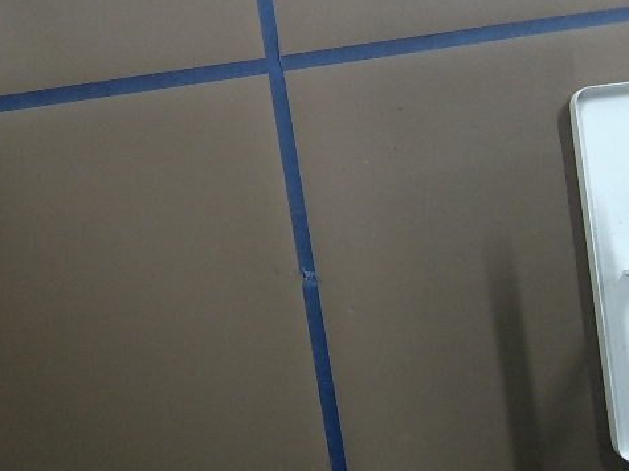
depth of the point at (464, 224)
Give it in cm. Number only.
39.2
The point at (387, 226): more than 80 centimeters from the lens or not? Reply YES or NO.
NO
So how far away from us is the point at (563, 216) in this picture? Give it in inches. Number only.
15.5
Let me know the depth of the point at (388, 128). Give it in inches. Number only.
15.3
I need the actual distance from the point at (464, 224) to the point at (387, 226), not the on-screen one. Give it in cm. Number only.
5.0
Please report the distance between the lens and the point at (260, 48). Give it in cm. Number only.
38.4
